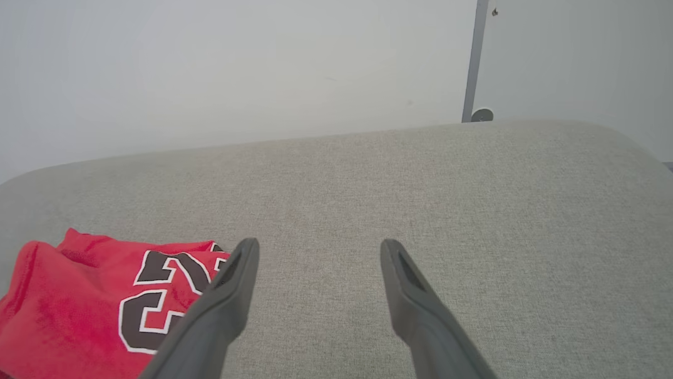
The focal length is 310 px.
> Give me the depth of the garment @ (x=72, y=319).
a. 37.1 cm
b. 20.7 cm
b
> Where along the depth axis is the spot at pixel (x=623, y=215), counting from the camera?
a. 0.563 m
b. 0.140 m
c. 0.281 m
c
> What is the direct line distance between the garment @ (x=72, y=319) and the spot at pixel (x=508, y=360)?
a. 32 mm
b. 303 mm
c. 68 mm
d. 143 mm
b
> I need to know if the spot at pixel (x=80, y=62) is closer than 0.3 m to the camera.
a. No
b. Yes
a
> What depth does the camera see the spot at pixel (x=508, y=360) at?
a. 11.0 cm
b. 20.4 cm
b
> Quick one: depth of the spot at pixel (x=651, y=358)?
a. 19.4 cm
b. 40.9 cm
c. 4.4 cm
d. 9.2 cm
a
